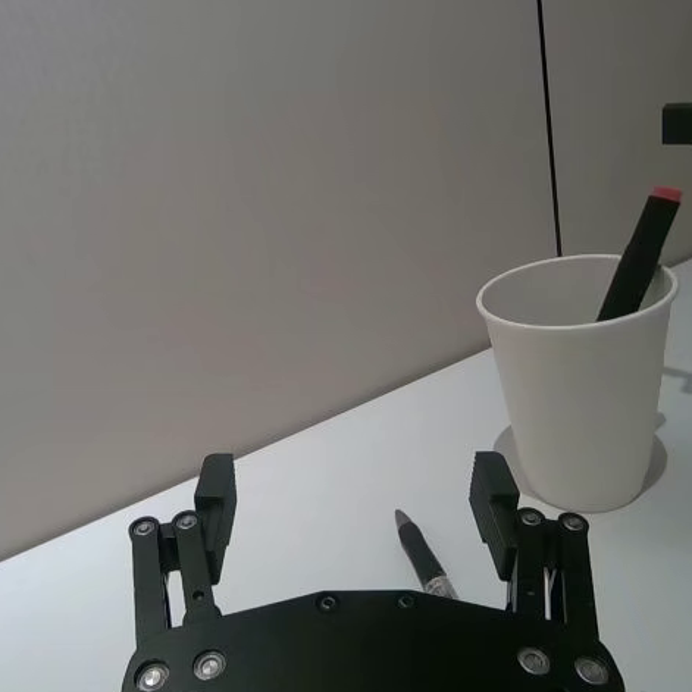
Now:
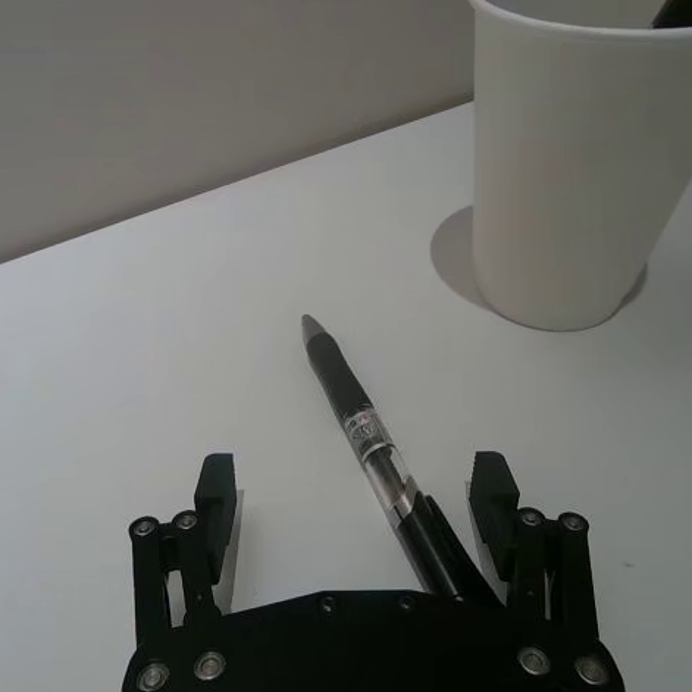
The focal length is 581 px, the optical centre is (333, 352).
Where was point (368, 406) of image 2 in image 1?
[441, 573]
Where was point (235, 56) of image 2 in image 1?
[343, 327]
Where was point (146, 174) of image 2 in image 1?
[284, 410]
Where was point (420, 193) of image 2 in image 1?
[487, 408]
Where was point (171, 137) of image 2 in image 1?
[301, 384]
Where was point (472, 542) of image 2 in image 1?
hidden
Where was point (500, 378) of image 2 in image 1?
hidden
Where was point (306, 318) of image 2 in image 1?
[397, 512]
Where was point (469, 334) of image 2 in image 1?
hidden
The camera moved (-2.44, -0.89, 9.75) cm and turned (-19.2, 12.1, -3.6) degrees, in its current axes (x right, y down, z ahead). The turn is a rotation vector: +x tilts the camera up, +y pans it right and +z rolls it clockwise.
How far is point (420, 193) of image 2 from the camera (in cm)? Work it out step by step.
Match in image 1: (487, 408)
Lens distortion: small
Without the rotation = (487, 408) rotated by (19.2, -12.1, 3.6) degrees = (364, 217)
Shift in x = 364 - 420 = -56 px
Pixels from centre = 364 - 333 = 31 px
Depth = (focal length · move right - pixels from centre · move ahead) / shift = (581 · (-2.44) - 31 · 9.75) / (-56) = (-1417.64 - 302.25) / (-56) = -1719.89 / (-56) = 30.7 cm
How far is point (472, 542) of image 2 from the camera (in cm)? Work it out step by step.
Match in image 1: hidden, so can't triangulate
Depth ≈ 17.5 cm
